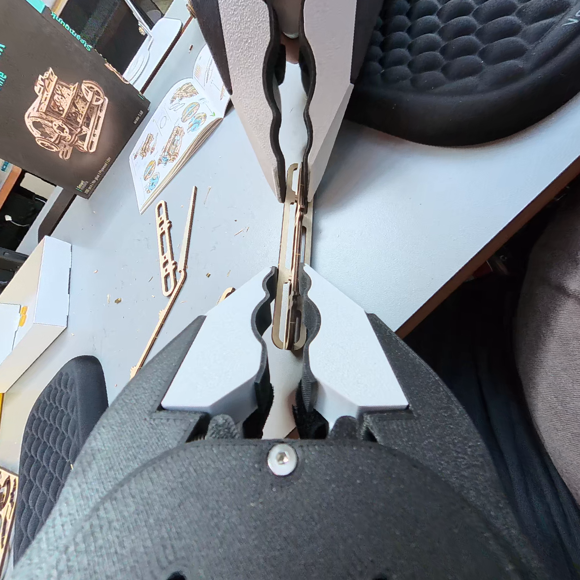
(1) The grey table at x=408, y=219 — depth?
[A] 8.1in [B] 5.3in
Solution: [B] 5.3in
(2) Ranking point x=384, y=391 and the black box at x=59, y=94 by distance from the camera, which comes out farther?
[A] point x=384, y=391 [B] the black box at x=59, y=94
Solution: [B] the black box at x=59, y=94
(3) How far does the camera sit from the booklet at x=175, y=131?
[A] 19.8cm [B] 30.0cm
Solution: [B] 30.0cm
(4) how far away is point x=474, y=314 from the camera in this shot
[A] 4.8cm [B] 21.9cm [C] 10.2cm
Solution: [B] 21.9cm
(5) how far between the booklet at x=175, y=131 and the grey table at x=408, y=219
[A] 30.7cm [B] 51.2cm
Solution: [A] 30.7cm
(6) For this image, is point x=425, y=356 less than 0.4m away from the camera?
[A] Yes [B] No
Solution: [A] Yes
